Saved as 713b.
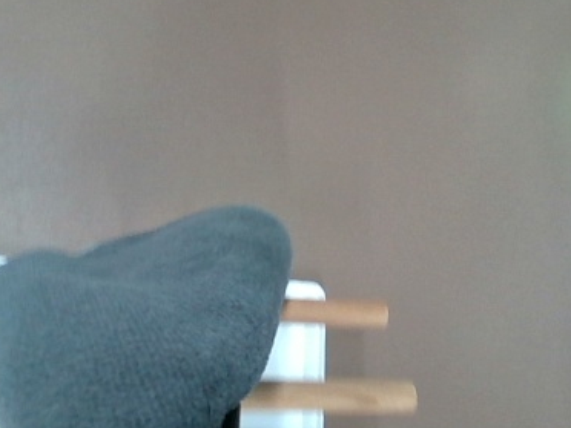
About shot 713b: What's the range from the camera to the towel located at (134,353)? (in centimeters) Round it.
14 cm, roughly.

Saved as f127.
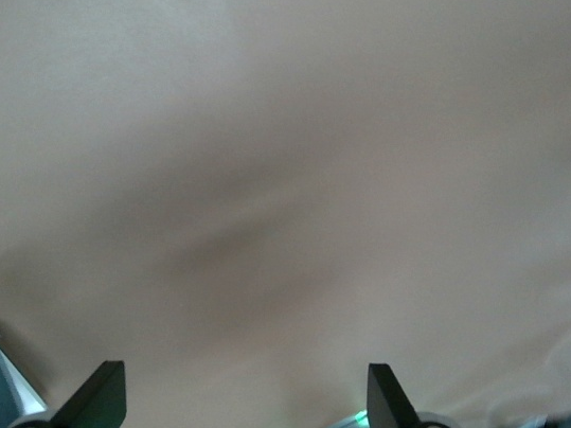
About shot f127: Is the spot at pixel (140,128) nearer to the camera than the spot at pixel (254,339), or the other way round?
The spot at pixel (140,128) is closest.

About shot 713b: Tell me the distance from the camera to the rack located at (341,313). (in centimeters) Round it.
Looks like 30 cm.

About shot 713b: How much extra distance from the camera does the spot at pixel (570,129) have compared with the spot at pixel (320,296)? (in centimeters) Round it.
My estimate is 10 cm.

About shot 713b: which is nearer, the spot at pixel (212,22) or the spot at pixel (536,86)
The spot at pixel (212,22), it seems.

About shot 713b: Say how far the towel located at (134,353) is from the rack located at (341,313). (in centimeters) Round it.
Somewhere around 17 cm.

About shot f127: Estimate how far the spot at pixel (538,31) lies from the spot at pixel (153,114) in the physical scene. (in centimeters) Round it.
Just about 49 cm.

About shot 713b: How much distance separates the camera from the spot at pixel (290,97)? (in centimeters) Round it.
Depth: 43 cm.

